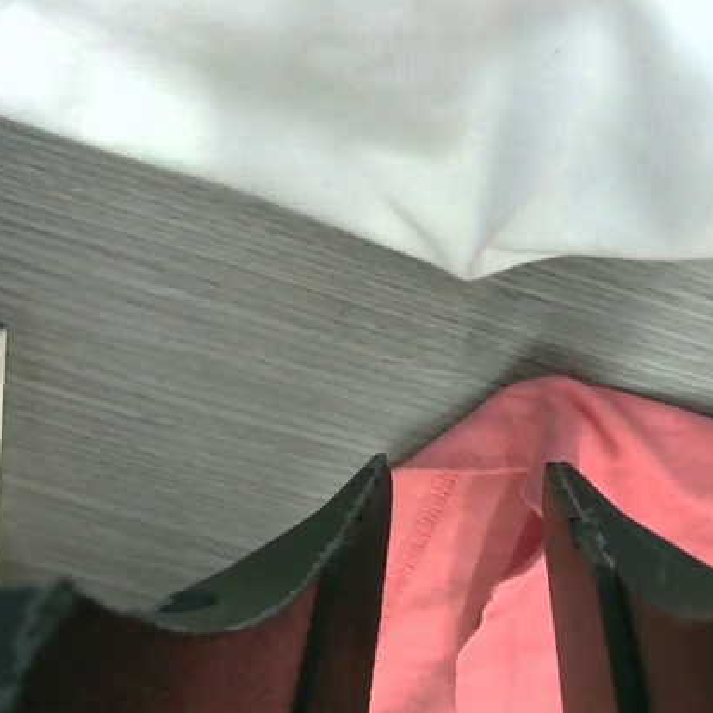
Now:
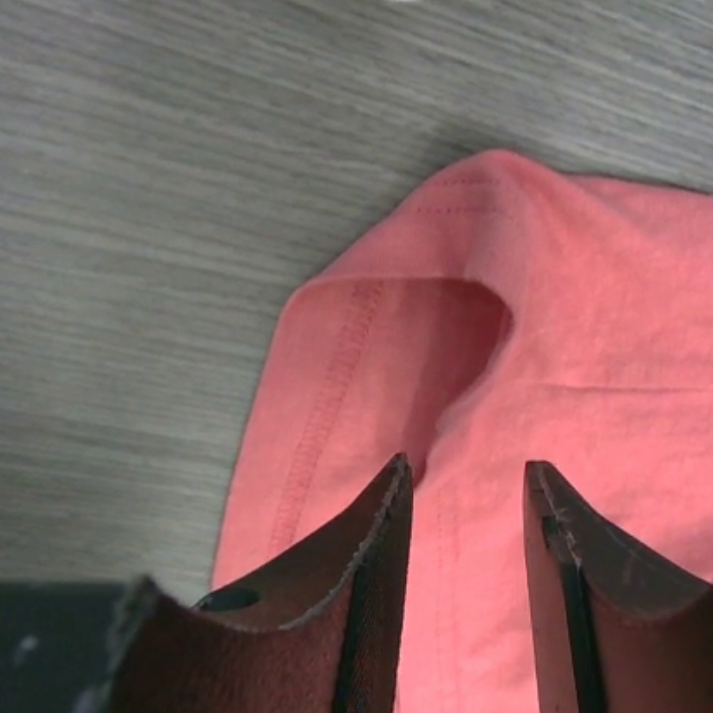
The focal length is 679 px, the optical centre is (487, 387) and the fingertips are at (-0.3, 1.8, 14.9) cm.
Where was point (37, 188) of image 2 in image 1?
[202, 380]
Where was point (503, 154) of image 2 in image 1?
[560, 377]
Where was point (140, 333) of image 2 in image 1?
[269, 484]
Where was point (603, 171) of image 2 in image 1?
[661, 384]
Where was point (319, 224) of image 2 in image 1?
[412, 415]
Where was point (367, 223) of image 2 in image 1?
[453, 416]
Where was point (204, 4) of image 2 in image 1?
[331, 256]
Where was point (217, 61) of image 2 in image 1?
[338, 295]
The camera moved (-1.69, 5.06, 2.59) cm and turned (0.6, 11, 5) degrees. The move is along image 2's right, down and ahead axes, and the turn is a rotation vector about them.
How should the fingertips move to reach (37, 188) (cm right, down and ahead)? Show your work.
Same point in image 1: (202, 380)
Lens distortion: small
With the camera's turn undone = (202, 380) rotated by (-0.6, -11, -5) degrees = (34, 420)
Parallax in y = 420 - 188 = 232 px
Pixels from centre = 420 - 387 = 33 px
Depth = (focal length · move down - pixels from centre · move ahead) / parallax = (679 · 5.06 - 33 · 2.59) / 232 = (3435.74 - 85.47) / 232 = 3350.27 / 232 = 14.4 cm
Right of the camera ≈ -9.7 cm
Down from the camera ≈ -4.3 cm
Offset = (right, down, depth) - fingertips = (-9.7, -4.3, 14.4) - (-0.3, 1.8, 14.9) = (-9.4, -6.1, -0.5) cm
If I closed now, would that point be between the fingertips? no
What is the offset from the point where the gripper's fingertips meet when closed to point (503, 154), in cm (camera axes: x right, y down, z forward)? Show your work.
Same point in image 1: (560, 377)
Lens distortion: small
With the camera's turn undone = (560, 377) rotated by (-0.6, -11, -5) degrees = (429, 384)
Parallax in y = 384 - 154 = 230 px
Pixels from centre = 384 - 387 = -3 px
Depth = (focal length · move down - pixels from centre · move ahead) / parallax = (679 · 5.06 - (-3) · 2.59) / 230 = (3435.74 - (-7.77)) / 230 = 3443.51 / 230 = 15.0 cm
Right of the camera = (x - centre x) · depth / focal length = (503 - 487) · 15.0 / 679 = 0.4 cm
Down from the camera = (y - centre y) · depth / focal length = (154 - 387) · 15.0 / 679 = -5.1 cm
Offset = (right, down, depth) - fingertips = (0.4, -5.1, 15.0) - (-0.3, 1.8, 14.9) = (0.7, -6.9, 0.1) cm
If I closed now, would that point be between the fingertips? no
